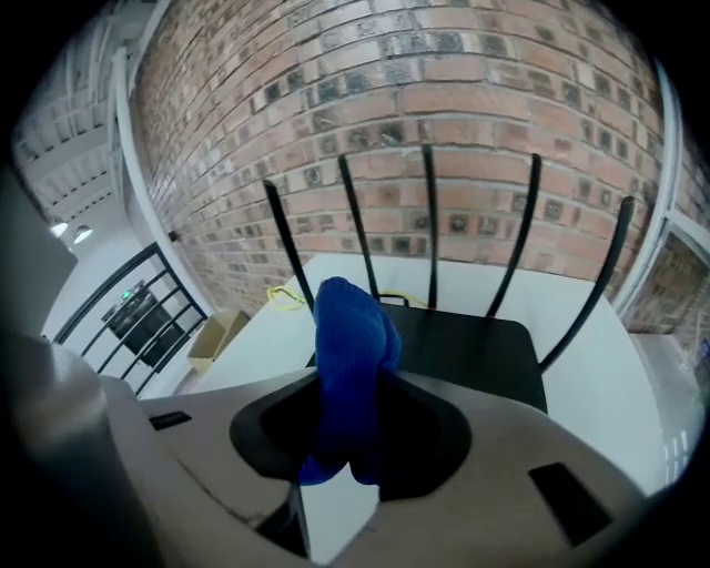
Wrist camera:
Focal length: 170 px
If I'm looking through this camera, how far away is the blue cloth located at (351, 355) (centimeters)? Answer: The depth is 8.4 centimeters.
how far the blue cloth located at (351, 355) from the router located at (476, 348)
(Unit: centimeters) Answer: 15.9 centimeters
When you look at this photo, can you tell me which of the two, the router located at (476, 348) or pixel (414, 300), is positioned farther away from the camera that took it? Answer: It's pixel (414, 300).
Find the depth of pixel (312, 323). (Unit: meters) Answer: Roughly 0.285 meters from the viewpoint.
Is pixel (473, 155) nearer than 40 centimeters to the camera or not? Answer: Yes.
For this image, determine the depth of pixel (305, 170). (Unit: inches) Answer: About 14.2 inches from the camera.
